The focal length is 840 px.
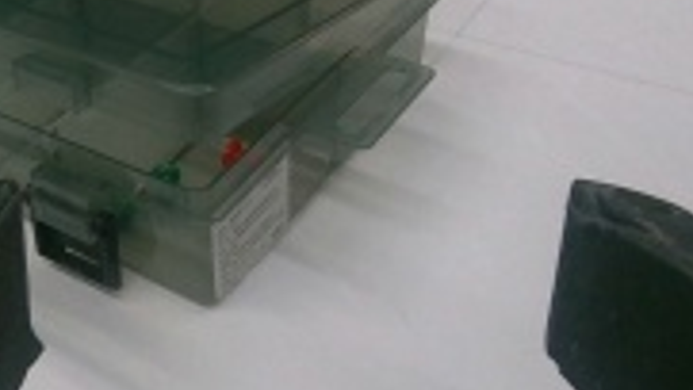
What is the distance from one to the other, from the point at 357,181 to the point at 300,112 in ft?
0.150

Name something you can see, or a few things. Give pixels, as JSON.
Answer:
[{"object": "box", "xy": [67, 5]}]

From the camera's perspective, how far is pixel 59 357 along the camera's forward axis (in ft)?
0.654

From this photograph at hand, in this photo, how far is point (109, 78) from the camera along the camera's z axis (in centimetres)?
18.4

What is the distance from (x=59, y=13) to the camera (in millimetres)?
255

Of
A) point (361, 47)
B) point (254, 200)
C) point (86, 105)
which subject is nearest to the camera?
point (86, 105)

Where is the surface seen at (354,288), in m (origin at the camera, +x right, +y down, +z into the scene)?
(0.001, 0.025, 0.222)

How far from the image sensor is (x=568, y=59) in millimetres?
311

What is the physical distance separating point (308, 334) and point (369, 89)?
7.0 cm

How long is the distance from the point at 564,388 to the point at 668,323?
0.402 feet

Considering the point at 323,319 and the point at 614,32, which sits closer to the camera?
the point at 323,319

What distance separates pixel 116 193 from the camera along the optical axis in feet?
0.653

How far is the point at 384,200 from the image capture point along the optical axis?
24.9 cm

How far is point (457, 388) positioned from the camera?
200mm

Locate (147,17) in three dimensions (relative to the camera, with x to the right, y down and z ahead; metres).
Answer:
(-0.060, -0.054, 0.246)

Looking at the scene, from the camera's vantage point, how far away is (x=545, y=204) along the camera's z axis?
251mm

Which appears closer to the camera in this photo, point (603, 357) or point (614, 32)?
point (603, 357)

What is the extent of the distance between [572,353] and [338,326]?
0.116 m
